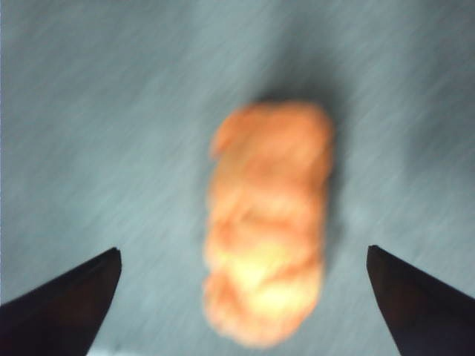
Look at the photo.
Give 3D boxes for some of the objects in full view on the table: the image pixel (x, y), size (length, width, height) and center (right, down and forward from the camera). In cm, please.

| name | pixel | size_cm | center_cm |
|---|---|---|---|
| orange plush toy | [263, 249] | [14.0, 6.8, 4.8] | [0.8, 3.3, 16.6] |

